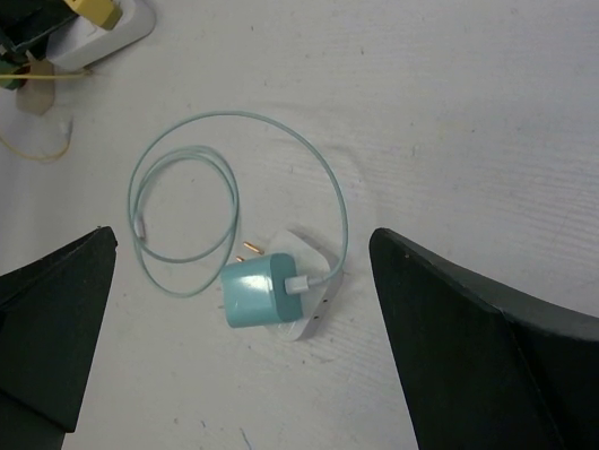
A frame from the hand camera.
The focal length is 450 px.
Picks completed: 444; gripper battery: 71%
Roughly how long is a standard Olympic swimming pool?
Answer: 50 metres
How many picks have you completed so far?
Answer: I have completed 444 picks.
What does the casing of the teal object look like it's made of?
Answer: Shiny hard plastic
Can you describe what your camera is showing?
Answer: Two dark gripper fingers are held over a pale surface where a teal charger and its looped cable lie beside a white adapter, with more plugs and cables in the top left corner.
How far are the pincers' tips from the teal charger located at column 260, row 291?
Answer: It measures 12.9 centimeters.
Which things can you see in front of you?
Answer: I can see a teal charger with a coiled cable, a white plug adapter, part of a white power strip with a yellow plug, a yellow cable and two dark gripper fingers.
